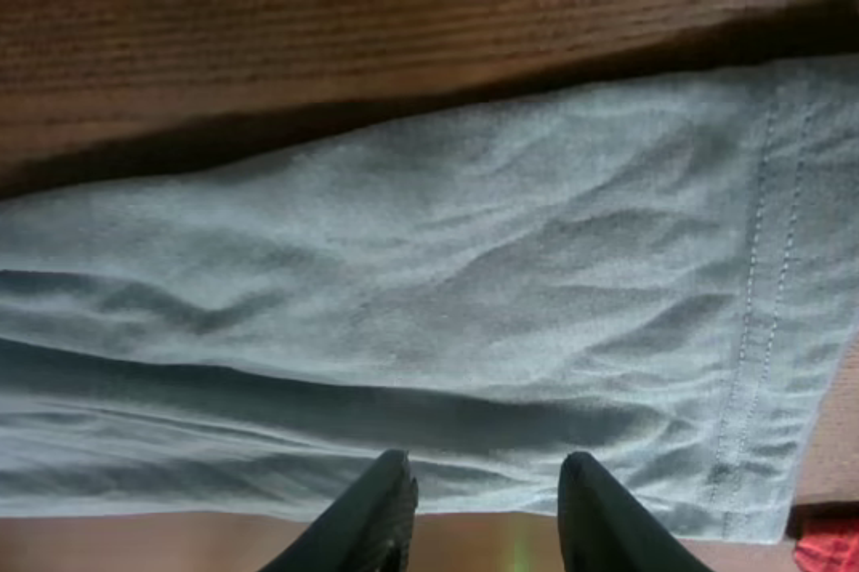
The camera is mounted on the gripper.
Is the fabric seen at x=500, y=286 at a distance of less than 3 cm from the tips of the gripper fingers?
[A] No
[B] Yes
A

